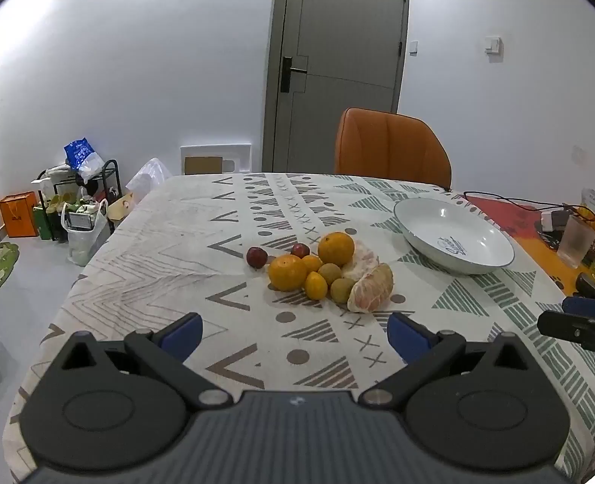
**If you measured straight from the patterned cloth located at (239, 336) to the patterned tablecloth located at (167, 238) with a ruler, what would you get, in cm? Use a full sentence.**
The vector from the patterned cloth located at (239, 336) to the patterned tablecloth located at (167, 238) has a length of 19.1 cm.

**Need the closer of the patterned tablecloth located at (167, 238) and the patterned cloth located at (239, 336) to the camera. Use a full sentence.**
Of the patterned tablecloth located at (167, 238) and the patterned cloth located at (239, 336), the camera is closer to the patterned cloth.

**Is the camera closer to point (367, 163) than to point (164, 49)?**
yep

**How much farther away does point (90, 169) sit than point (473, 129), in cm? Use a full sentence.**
The camera's distance to point (90, 169) is greater than its distance to point (473, 129) by 29.0 cm.

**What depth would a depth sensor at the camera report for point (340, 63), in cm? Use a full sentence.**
As far as I can tell, point (340, 63) is 149.8 cm from the camera.

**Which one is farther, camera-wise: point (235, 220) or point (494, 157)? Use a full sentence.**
Comparing point (235, 220) with point (494, 157), the object at greater depth is point (494, 157).

